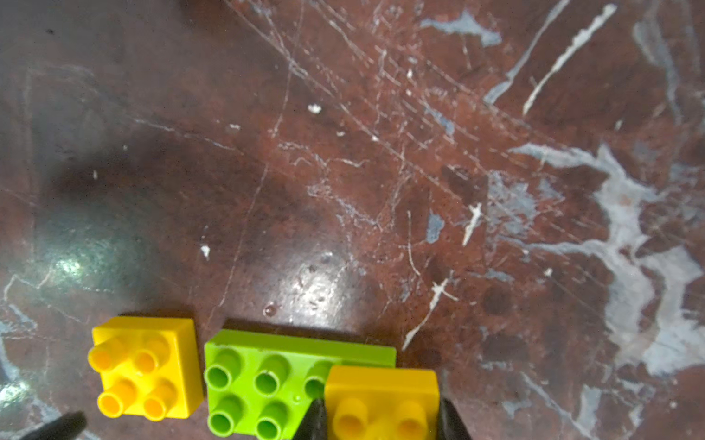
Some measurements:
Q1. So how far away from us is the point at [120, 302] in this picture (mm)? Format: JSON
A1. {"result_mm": 123}

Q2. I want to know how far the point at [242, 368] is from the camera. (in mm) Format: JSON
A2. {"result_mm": 106}

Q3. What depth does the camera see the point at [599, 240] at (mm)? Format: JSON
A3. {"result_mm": 87}

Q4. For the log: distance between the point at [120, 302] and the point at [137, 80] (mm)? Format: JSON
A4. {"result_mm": 74}

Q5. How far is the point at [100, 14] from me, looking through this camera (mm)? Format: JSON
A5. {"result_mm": 106}

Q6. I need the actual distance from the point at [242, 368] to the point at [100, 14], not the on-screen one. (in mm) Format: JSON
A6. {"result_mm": 113}

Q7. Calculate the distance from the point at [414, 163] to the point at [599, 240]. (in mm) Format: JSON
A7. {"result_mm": 59}

